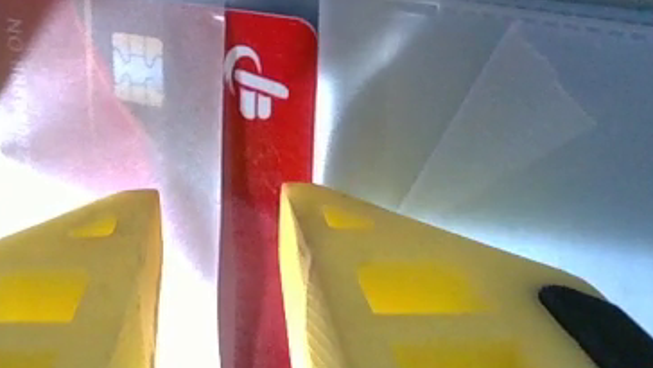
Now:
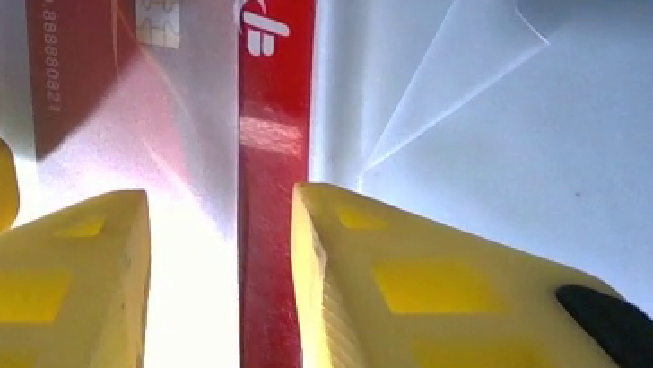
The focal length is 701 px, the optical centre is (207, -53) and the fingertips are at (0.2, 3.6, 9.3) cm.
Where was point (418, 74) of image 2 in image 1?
[439, 149]
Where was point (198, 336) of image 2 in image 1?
out of view
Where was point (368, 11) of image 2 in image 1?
[380, 75]
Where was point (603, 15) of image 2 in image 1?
out of view
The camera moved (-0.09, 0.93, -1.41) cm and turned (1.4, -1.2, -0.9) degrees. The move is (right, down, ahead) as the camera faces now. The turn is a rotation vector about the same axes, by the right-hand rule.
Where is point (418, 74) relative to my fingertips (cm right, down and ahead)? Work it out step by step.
In image 1: (439, 149)
Lens distortion: small
Corrected for the turn = (439, 149) rotated by (-1.4, 1.2, 0.9) degrees = (454, 173)
Parallax in y = 173 - 74 = 99 px
Pixels from centre = 173 - (-53) = 226 px
Depth = (focal length * move down - pixels from centre * move ahead) / parallax = (701 * 0.93 - 226 * (-1.41)) / 99 = (651.93 - (-318.66)) / 99 = 970.59 / 99 = 9.8 cm
Right of the camera = (x - centre x) * depth / focal length = (418 - 207) * 9.8 / 701 = 2.9 cm
Down from the camera = (y - centre y) * depth / focal length = (74 - (-53)) * 9.8 / 701 = 1.8 cm
From the fingertips = (right, down, depth) - fingertips = (2.9, 1.8, 9.8) - (0.2, 3.6, 9.3) = (2.7, -1.8, 0.5) cm
Would closing now pinch that exact spot? maybe
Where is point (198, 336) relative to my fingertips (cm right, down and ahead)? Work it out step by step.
In image 1: out of view, so can't triangulate
Depth ~ 13.0 cm
Right of the camera = (x - centre x) * depth / focal length = (198 - 207) * 13.0 / 701 = -0.2 cm
Down from the camera = (y - centre y) * depth / focal length = (336 - (-53)) * 13.0 / 701 = 7.2 cm
From the fingertips = (right, down, depth) - fingertips = (-0.2, 7.2, 13.0) - (0.2, 3.6, 9.3) = (-0.4, 3.6, 3.7) cm
Would closing now pinch that exact spot? no
